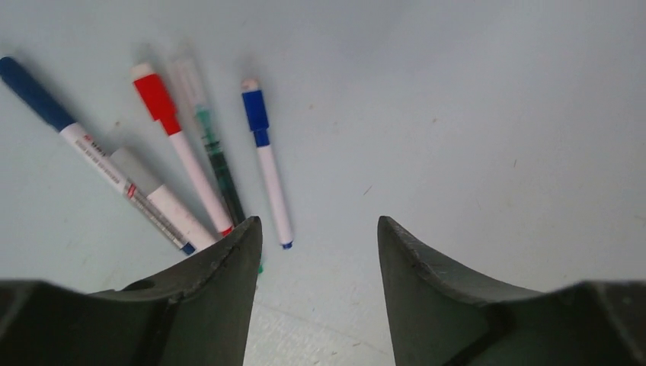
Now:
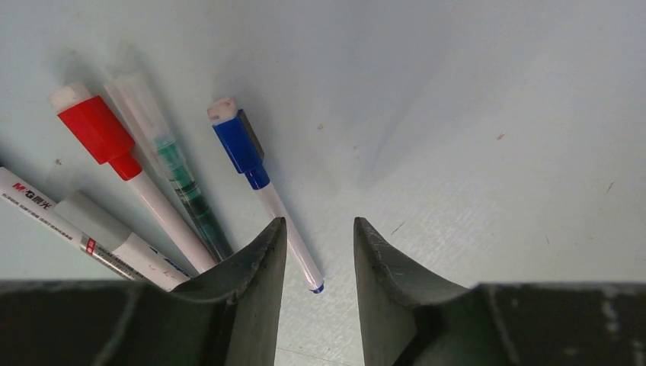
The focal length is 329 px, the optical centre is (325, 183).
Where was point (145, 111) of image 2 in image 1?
[192, 85]
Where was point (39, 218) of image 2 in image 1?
[97, 163]
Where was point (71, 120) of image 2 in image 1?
[141, 86]
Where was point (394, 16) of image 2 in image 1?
[359, 35]
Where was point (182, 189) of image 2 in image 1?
[209, 145]
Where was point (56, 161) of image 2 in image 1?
[116, 123]
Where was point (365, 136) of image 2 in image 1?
[341, 114]
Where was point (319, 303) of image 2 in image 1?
[306, 260]
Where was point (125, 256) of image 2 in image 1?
[157, 199]
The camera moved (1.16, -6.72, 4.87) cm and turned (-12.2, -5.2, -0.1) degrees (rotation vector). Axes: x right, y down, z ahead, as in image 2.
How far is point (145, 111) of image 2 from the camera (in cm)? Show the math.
Same point in image 1: (192, 85)
Lens distortion: small
Corrected for the turn = (192, 85) rotated by (12.2, 5.2, 0.1) degrees = (216, 7)
Disparity in y = 7 - 111 = -104 px
Pixels from centre = 7 - 183 = -176 px
Depth = (focal length * move down - pixels from centre * move ahead) / disparity = (329 * (-6.72) - (-176) * 4.87) / (-104) = (-2210.88 - (-857.12)) / (-104) = -1353.76 / (-104) = 13.0 cm
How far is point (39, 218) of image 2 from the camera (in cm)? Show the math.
Same point in image 1: (97, 163)
Lens distortion: small
Corrected for the turn = (97, 163) rotated by (12.2, 5.2, 0.1) degrees = (132, 93)
Disparity in y = 93 - 218 = -125 px
Pixels from centre = 93 - 183 = -90 px
Depth = (focal length * move down - pixels from centre * move ahead) / disparity = (329 * (-6.72) - (-90) * 4.87) / (-125) = (-2210.88 - (-438.3)) / (-125) = -1772.58 / (-125) = 14.2 cm
